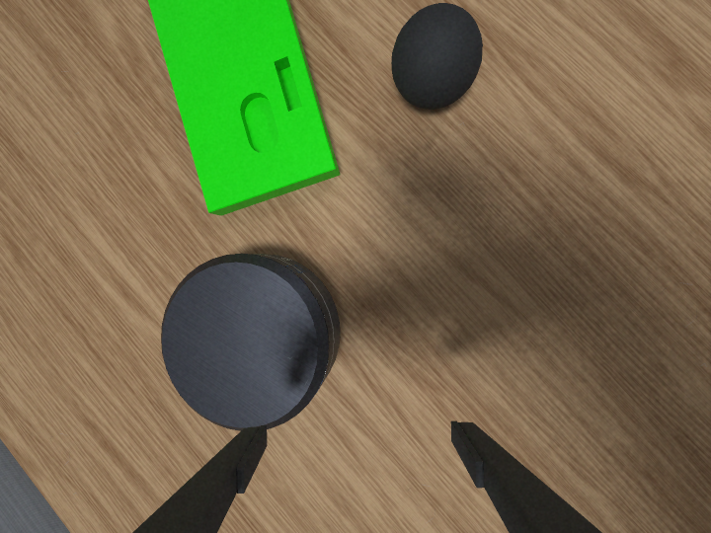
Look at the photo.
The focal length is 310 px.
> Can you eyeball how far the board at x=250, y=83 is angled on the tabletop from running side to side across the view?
74 deg
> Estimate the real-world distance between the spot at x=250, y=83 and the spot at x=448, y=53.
101 mm
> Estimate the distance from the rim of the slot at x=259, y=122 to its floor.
5 mm
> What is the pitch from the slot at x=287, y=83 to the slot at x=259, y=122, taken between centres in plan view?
24 mm
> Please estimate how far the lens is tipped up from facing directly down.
9 deg
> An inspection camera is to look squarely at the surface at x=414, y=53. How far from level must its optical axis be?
53 deg
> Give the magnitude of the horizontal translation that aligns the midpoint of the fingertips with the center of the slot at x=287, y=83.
155 mm
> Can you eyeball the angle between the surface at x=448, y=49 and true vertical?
66 deg
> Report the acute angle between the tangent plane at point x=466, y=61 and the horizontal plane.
49 deg
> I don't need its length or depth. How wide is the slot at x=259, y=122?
17 mm
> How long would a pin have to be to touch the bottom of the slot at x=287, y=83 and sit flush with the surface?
8 mm
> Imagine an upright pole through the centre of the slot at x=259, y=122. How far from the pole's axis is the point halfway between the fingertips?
143 mm
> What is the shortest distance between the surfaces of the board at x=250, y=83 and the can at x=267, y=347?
28 mm
